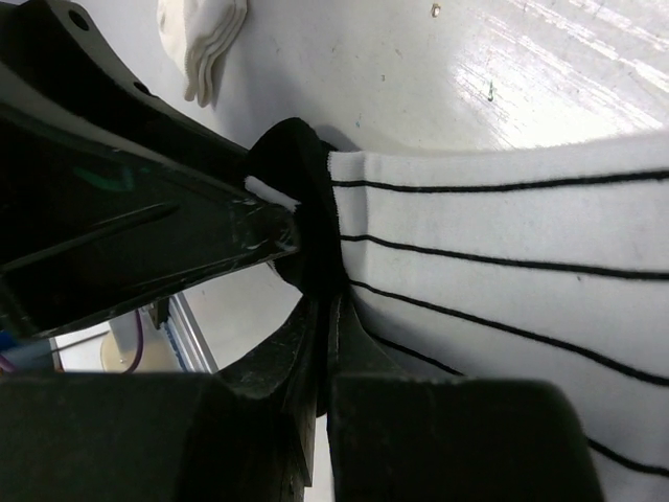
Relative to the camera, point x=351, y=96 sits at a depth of 12.9 cm.
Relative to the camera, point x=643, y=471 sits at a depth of 8.2 cm.
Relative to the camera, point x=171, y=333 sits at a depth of 40.5 cm.
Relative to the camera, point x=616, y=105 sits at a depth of 7.4 cm.
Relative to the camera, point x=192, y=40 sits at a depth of 18.5 cm.
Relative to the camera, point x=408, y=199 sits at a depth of 11.3 cm.
